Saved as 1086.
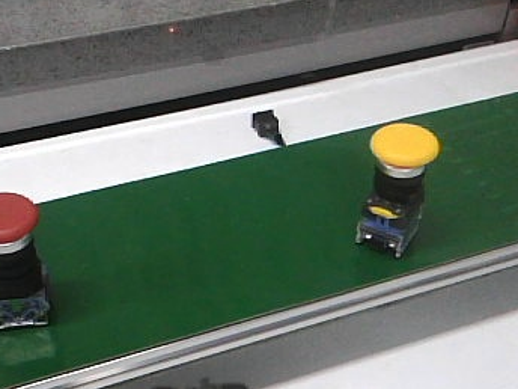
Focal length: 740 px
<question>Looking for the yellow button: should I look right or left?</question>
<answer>right</answer>
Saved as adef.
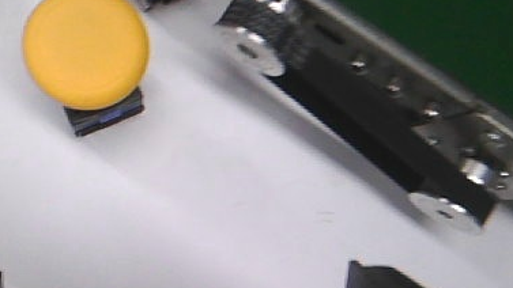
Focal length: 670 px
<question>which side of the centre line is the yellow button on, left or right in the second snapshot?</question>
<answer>left</answer>
